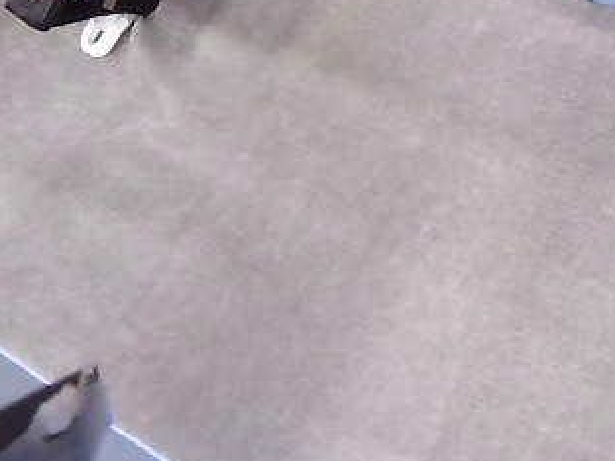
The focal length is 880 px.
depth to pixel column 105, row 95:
0.444 m
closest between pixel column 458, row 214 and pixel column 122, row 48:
pixel column 458, row 214
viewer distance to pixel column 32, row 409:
0.106 m
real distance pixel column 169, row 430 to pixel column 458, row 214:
0.145 m
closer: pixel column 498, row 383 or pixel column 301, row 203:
pixel column 498, row 383
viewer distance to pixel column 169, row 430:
0.368 m
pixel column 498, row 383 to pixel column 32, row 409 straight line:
0.235 m
